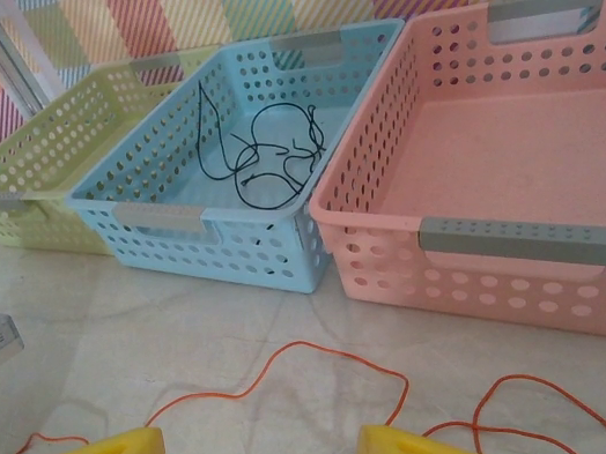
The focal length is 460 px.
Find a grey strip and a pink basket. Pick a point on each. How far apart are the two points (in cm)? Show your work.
Grey strip: at (593, 245), depth: about 18.9 cm
Pink basket: at (470, 196), depth: about 34.4 cm
Offset in the image plane: about 5.3 cm
Depth offset = 34.4 - 18.9 = 15.5 cm
Straight-line distance = sqrt(offset in the image plane^2 + depth offset^2) = sqrt(5.3^2 + 15.5^2) = 16.4 cm
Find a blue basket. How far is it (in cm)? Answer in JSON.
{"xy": [167, 218], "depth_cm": 30.5}
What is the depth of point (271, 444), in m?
0.259
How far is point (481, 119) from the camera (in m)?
0.407
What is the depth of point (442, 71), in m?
0.430
